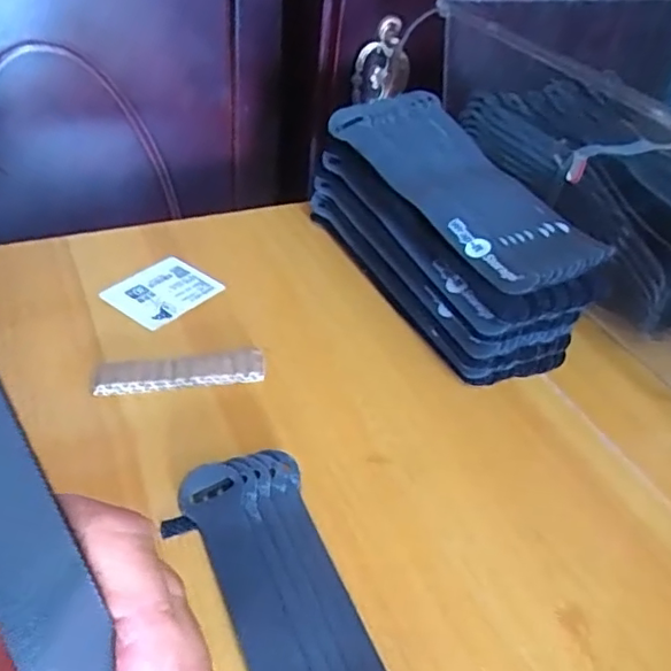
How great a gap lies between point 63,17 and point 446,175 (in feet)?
0.98

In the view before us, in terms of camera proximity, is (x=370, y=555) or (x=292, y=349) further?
(x=292, y=349)

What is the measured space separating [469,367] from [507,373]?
28 millimetres

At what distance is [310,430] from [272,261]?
156mm

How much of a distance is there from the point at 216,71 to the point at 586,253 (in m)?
0.36

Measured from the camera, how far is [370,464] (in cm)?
31.0

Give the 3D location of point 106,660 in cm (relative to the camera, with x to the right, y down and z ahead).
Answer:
(-4.9, 6.9, 13.9)

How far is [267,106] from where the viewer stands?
587 mm

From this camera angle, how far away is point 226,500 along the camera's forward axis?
0.917ft

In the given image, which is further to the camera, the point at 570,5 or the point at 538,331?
the point at 570,5

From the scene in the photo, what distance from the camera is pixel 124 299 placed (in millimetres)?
387

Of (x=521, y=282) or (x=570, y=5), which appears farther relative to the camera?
(x=570, y=5)

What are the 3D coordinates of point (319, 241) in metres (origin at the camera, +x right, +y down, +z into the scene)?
(-0.011, -0.067, 0.463)

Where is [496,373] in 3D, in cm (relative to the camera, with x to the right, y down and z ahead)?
(8.8, 2.1, 35.5)

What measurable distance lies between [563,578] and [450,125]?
0.29m

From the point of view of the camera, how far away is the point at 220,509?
275 millimetres

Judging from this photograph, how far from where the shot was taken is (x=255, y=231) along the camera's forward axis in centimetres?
46.8

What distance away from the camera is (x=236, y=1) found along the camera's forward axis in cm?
50.3

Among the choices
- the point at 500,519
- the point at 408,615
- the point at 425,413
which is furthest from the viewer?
the point at 425,413

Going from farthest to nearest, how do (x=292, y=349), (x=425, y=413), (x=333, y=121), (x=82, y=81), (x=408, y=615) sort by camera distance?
(x=82, y=81), (x=333, y=121), (x=292, y=349), (x=425, y=413), (x=408, y=615)

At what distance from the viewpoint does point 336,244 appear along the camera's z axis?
45.6 centimetres

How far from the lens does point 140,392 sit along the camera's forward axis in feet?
1.07

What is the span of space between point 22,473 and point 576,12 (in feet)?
1.87
